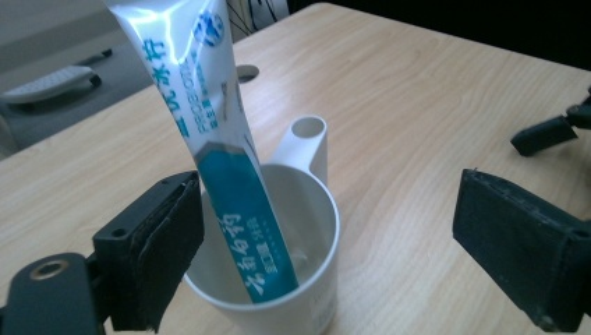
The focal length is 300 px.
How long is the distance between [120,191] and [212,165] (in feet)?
0.741

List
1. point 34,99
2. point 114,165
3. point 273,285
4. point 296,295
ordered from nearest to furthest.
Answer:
point 296,295 < point 273,285 < point 114,165 < point 34,99

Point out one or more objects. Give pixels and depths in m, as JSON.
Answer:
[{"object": "white cup", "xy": [307, 231], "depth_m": 0.188}, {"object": "toothpaste tube", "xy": [209, 119], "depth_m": 0.112}]

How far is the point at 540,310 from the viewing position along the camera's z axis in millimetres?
66

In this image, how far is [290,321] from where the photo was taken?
5.37 inches

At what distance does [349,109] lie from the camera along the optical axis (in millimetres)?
335

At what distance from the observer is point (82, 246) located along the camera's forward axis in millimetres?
257

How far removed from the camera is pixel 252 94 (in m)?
0.379

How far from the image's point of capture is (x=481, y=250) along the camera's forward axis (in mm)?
83

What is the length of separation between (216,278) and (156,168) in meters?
0.189

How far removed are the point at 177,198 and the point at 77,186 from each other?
296 mm

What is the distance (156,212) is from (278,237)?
0.077 m

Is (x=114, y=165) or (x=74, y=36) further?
(x=74, y=36)

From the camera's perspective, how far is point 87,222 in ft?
0.896

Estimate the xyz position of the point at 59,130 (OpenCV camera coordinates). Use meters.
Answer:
(-1.061, -0.167, 1.346)

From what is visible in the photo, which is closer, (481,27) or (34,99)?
(481,27)

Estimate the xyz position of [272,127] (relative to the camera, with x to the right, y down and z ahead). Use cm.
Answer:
(-2.5, -4.4, 33.1)

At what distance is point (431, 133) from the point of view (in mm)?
298
